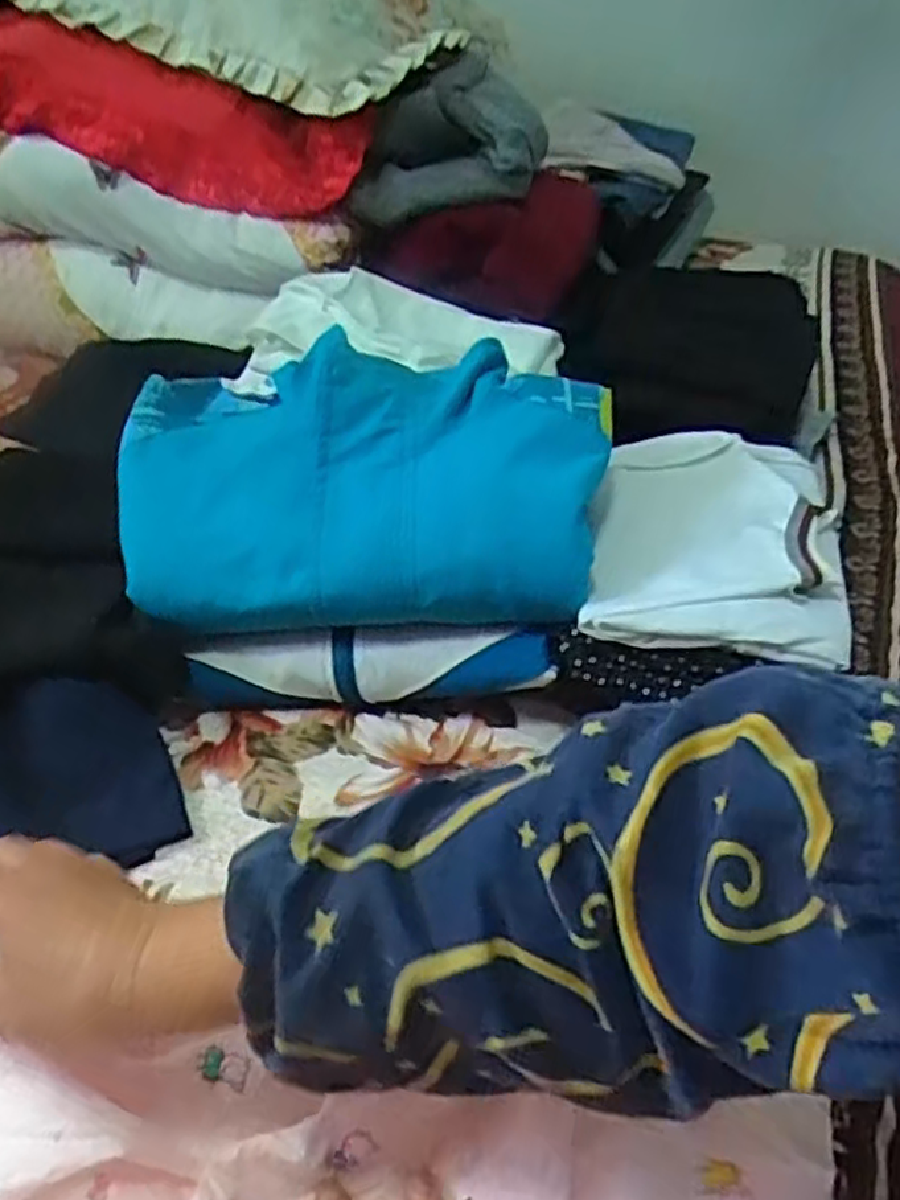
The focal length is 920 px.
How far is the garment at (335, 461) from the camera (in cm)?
60.2
